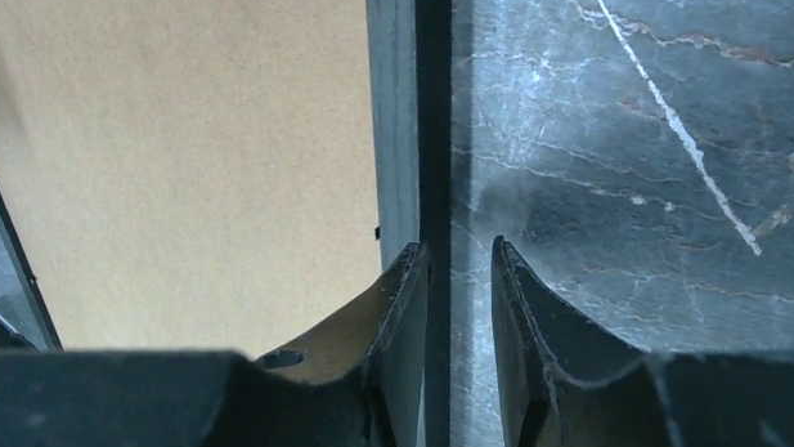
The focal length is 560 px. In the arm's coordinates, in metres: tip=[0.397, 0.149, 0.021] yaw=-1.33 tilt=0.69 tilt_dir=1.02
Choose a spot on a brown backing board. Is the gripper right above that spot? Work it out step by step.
Brown backing board: at (147, 4)
Spot straight below the gripper: (480, 233)
Offset right in the image ≈ -0.138 m
Offset up in the image ≈ 0.057 m
Image right, in the arm's axes = (cos(yaw), sin(yaw)) = (cos(-1.33), sin(-1.33)) = (0.238, -0.971)
Image up, in the arm's axes = (-sin(yaw), cos(yaw)) = (0.971, 0.238)
Move = offset right * image right + offset up * image up = -0.138 * (0.238, -0.971) + 0.057 * (0.971, 0.238) = (0.023, 0.148) m
Goal = tip + move = (0.397, 0.149) + (0.023, 0.148) = (0.420, 0.297) m
Distance to move = sqrt(0.023^2 + 0.148^2) = 0.150 m
Lined up (within 0.02 m)? 0.150 >= 0.02, so no
